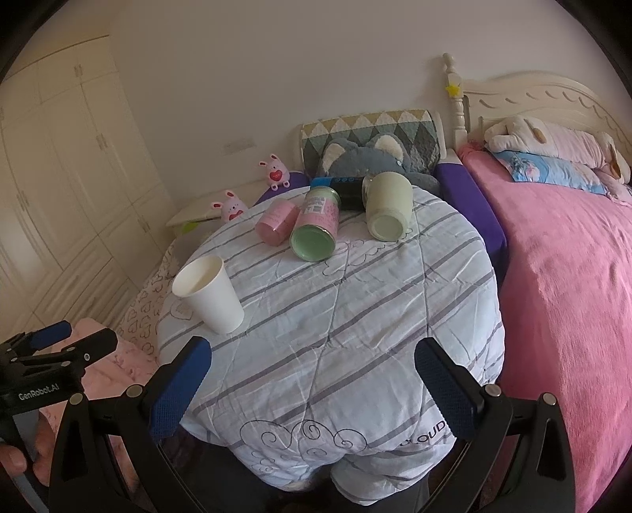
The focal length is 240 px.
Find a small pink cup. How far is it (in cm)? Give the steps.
Pixel: (275, 225)
Edge pixels: (264, 242), (291, 202)
Span in pixels = sqrt((291 - 264)**2 + (242 - 202)**2) = 48 px
True span ~ 8.6 cm
Depth = focal length * true span / span in pixels = 240 * 8.6 / 48 = 43.0 cm
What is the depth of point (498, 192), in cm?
62.6
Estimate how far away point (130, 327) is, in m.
1.066
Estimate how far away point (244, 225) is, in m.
0.527
